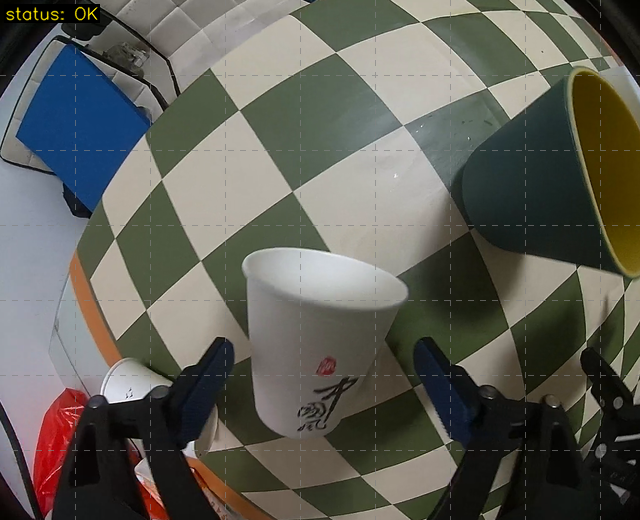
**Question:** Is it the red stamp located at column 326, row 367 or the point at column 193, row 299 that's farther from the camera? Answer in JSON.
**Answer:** {"answer": "point at column 193, row 299"}

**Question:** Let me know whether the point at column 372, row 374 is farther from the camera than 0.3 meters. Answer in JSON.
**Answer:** {"answer": false}

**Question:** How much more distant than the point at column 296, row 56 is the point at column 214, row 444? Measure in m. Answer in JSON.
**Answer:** {"answer_m": 0.049}

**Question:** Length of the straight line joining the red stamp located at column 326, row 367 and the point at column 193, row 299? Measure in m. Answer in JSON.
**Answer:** {"answer_m": 0.123}

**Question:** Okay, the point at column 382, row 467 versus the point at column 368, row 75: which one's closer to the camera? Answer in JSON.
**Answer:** {"answer": "point at column 368, row 75"}

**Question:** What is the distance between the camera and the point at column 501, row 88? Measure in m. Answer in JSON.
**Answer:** {"answer_m": 0.115}

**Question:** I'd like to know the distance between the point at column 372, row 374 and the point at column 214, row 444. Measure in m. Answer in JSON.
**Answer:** {"answer_m": 0.183}

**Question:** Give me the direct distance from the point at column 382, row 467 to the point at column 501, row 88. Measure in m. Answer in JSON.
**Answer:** {"answer_m": 0.318}

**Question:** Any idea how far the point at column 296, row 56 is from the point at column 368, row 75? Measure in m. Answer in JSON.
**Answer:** {"answer_m": 0.057}

